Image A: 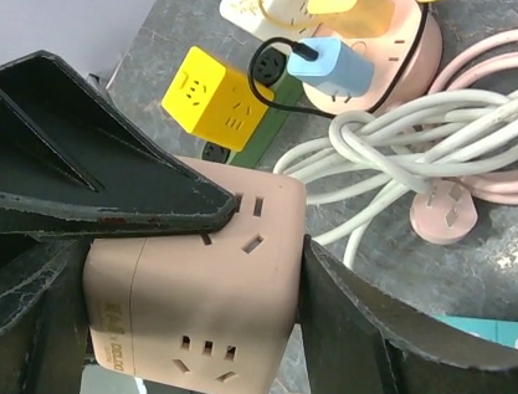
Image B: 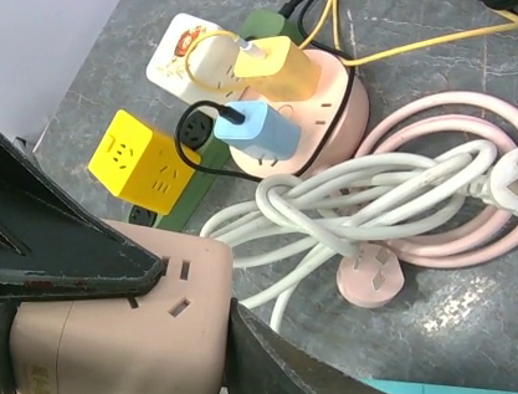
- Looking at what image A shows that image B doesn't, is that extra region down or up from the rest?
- down
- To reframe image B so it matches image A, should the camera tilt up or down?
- down
